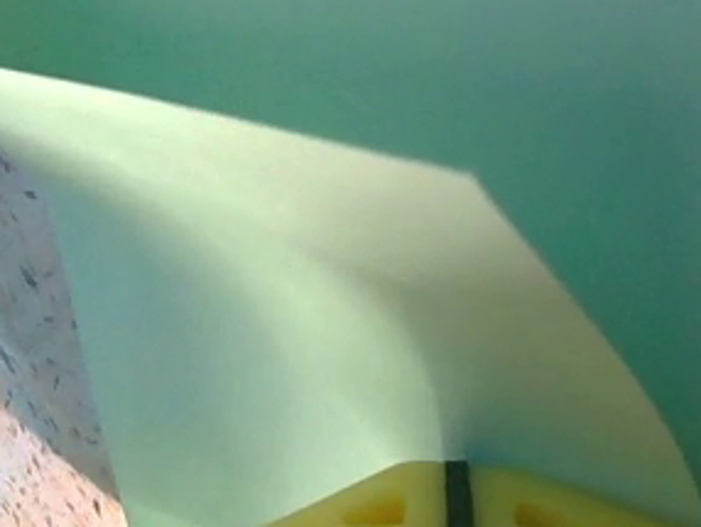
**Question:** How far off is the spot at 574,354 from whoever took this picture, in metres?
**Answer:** It's roughly 0.077 m from the lens.

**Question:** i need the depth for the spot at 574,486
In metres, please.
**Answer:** Depth: 0.084 m.

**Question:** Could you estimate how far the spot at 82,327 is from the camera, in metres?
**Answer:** Roughly 0.146 m from the viewpoint.

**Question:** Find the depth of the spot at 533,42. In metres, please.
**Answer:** 0.069 m, roughly.

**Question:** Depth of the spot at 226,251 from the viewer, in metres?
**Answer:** The spot at 226,251 sits about 0.107 m away.

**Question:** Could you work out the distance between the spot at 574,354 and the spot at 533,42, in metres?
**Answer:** The distance is about 0.025 m.

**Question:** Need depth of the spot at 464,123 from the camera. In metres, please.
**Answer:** 0.077 m or so.

